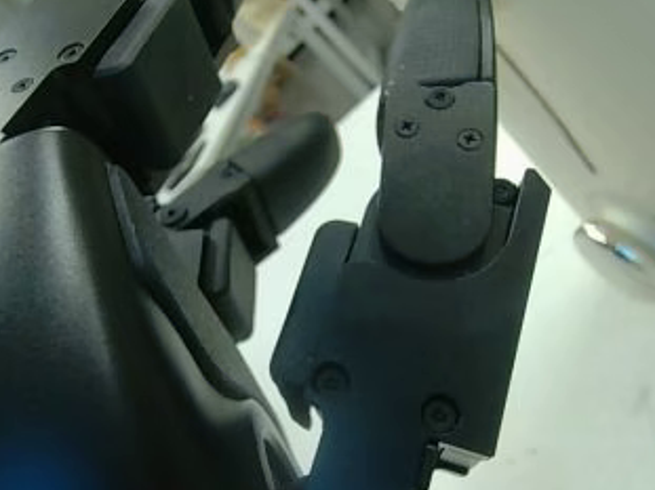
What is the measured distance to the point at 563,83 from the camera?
0.144 meters

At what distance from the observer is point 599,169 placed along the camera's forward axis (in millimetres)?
162

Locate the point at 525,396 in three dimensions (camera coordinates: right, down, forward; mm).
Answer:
(73, 56, 229)

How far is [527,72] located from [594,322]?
0.372 feet

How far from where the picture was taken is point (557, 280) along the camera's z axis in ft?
0.852

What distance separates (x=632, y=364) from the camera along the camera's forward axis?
20.1 cm

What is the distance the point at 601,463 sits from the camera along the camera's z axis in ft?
0.608

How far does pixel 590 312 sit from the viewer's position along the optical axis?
233mm

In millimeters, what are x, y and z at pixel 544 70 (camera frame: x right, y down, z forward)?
(48, -39, 146)

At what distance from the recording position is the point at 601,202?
0.174m

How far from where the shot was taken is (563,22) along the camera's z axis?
0.130m

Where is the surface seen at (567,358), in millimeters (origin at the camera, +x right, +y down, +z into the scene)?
(86, 41, 226)

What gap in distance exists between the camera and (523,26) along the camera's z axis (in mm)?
138
